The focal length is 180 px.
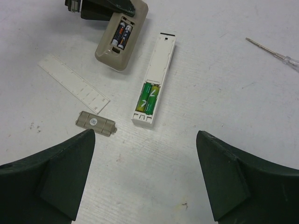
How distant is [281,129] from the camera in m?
0.247

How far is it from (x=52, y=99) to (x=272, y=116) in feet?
1.077

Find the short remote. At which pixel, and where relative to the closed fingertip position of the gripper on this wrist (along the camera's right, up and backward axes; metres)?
[122,40], offset (-0.036, 0.124, -0.122)

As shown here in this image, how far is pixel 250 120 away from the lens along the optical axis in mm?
254

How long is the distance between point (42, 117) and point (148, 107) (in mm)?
168

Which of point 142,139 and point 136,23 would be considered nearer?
point 142,139

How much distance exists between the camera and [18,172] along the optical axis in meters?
0.063

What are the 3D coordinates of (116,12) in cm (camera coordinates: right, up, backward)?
(-4.9, 15.1, -27.8)

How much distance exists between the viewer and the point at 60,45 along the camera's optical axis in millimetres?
328

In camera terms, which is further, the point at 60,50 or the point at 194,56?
the point at 60,50

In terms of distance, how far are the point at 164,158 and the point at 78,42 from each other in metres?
0.251

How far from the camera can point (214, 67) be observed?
11.34 inches

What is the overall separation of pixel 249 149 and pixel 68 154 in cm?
22.8

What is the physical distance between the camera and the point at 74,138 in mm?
120

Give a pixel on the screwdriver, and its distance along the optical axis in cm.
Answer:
[275, 54], 28.6 cm

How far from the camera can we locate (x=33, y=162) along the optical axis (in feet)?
0.264

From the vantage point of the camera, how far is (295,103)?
0.257 metres

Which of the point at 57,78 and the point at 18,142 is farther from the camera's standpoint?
the point at 57,78

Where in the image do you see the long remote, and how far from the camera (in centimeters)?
[161, 60], 27.3 centimeters

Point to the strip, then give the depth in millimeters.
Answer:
(74, 84), 296 millimeters

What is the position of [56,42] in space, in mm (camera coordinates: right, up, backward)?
(-167, 125, -330)

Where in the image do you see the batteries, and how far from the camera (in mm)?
(149, 98), 253 mm
